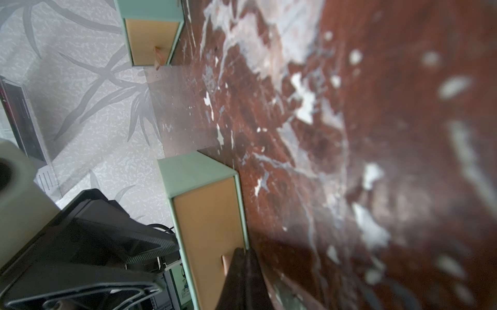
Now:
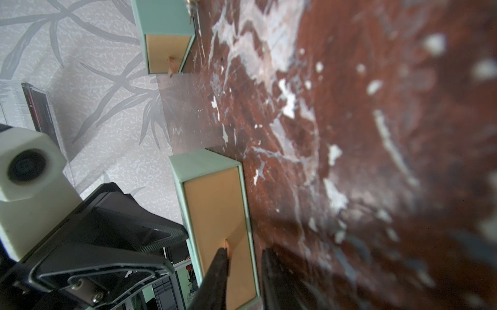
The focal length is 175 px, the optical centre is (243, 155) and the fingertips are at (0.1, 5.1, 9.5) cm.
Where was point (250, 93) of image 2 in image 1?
[251, 89]
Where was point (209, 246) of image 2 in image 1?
[202, 264]
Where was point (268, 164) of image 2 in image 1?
[273, 175]
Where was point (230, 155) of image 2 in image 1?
[226, 160]
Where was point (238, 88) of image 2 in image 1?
[237, 83]
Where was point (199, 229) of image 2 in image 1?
[191, 246]
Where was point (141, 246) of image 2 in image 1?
[128, 256]
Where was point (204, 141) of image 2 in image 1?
[196, 141]
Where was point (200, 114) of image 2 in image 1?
[191, 111]
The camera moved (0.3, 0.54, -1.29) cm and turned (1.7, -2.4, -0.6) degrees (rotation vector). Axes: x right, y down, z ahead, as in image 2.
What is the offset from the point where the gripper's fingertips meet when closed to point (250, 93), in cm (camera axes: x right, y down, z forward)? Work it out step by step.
Match in image 1: (251, 89)
Lens distortion: small
Corrected for the turn = (251, 89) rotated by (-1.7, 2.4, 0.6) degrees = (259, 95)
Disparity in x = 259 − 250 = 9 px, too small to triangulate
Estimated depth ≈ 7.9 cm
Right of the camera = (x − centre x) × depth / focal length = (250 − 243) × 7.9 / 175 = 0.3 cm
Down from the camera = (y − centre y) × depth / focal length = (93 − 155) × 7.9 / 175 = -2.8 cm
Offset = (right, down, depth) − fingertips = (0.3, -2.8, 7.9) − (0.1, 5.1, 9.5) = (0.2, -7.9, -1.6) cm
Would the fingertips close on that exact spot? no
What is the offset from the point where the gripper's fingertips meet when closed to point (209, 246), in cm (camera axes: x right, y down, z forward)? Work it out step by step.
Match in image 1: (202, 264)
Lens distortion: small
Corrected for the turn = (202, 264) rotated by (-1.7, 2.4, 0.6) degrees = (208, 270)
Disparity in y = 270 − 246 = 24 px
Pixels from centre = 270 − 155 = 115 px
Depth = (focal length × move down − pixels from centre × move ahead) / disparity = (175 × 0.54 − 115 × (-1.29)) / 24 = (94.5 − (-148.35)) / 24 = 242.85 / 24 = 10.1 cm
Right of the camera ≈ -1.9 cm
Down from the camera ≈ 4.9 cm
Offset = (right, down, depth) − fingertips = (-1.9, 4.9, 10.1) − (0.1, 5.1, 9.5) = (-2.0, -0.2, 0.6) cm
Would the fingertips close on that exact spot? maybe
